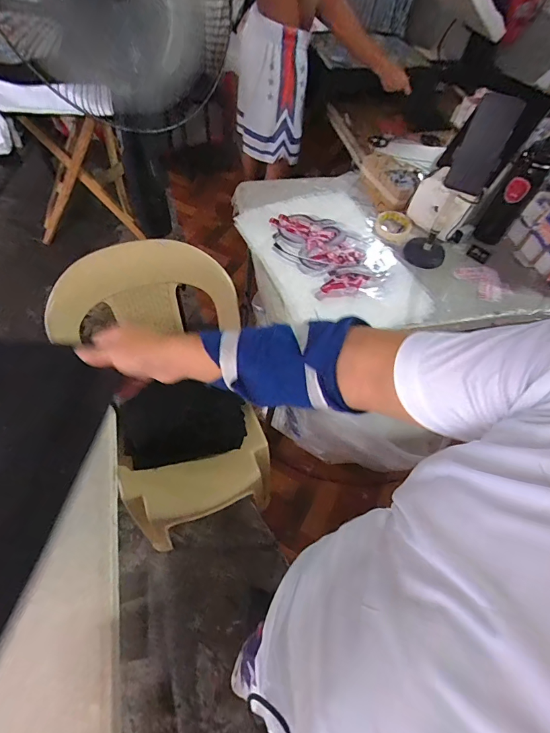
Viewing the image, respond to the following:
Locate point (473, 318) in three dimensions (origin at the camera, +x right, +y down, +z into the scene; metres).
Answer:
(0.503, -0.122, 0.965)

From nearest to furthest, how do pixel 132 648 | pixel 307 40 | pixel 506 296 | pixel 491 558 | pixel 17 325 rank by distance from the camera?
pixel 491 558 → pixel 506 296 → pixel 132 648 → pixel 307 40 → pixel 17 325

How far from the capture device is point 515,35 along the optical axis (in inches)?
57.56

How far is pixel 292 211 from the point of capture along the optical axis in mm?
1134

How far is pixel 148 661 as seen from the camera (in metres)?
1.193

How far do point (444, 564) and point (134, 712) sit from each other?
1379mm

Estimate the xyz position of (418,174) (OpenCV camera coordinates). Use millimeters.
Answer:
(459, -613, 1219)

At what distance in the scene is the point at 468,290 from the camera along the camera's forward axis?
1.025 m

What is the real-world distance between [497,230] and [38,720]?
141.2 cm

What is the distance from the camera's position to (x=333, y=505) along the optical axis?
1.525 meters

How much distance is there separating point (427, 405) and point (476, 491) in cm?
9.4

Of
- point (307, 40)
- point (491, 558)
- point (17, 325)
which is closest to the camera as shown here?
point (491, 558)

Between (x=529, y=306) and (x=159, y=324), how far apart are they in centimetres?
97.4

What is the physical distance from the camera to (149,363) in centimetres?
46.2

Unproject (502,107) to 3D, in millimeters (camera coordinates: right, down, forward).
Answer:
(457, -520, 765)

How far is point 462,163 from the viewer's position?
3.140ft

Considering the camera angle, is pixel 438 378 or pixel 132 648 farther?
pixel 132 648

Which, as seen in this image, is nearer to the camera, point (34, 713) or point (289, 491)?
point (34, 713)

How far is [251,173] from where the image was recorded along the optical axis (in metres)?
1.859

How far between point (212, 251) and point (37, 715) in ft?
6.693

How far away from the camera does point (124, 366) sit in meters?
0.460

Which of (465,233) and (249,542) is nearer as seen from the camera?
(465,233)
